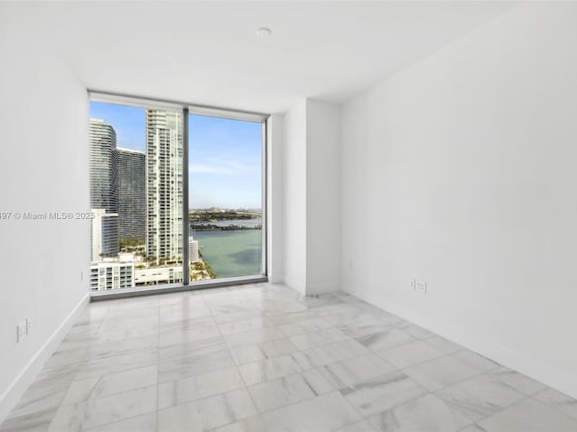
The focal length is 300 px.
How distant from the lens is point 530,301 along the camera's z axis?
2066 millimetres

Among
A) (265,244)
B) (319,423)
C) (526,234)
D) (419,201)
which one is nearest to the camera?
(319,423)

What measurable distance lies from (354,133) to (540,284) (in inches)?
101

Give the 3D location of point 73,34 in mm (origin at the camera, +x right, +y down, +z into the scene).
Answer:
(-1742, -1471, 2440)

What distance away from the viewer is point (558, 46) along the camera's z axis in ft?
6.33

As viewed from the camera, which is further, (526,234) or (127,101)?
(127,101)

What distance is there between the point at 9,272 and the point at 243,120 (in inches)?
137

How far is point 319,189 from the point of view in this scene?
4.02 metres

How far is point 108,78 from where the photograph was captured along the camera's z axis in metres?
3.27

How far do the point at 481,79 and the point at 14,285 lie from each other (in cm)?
362

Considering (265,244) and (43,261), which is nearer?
(43,261)

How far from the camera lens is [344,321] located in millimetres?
3041

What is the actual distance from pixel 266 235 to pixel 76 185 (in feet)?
8.34

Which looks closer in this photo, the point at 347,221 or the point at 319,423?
the point at 319,423

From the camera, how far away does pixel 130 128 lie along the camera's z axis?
4.01 metres

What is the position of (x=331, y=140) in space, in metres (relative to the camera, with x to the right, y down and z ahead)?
(0.59, -1.03, 4.08)

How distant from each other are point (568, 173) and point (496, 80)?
2.92 feet

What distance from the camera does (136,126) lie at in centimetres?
403

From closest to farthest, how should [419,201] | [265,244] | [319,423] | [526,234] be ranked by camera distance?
1. [319,423]
2. [526,234]
3. [419,201]
4. [265,244]

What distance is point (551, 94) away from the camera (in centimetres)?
196

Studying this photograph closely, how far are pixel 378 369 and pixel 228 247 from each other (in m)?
2.98

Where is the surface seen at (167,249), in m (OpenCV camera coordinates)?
(-1.69, 0.48, 4.19)

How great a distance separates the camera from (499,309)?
7.42 ft
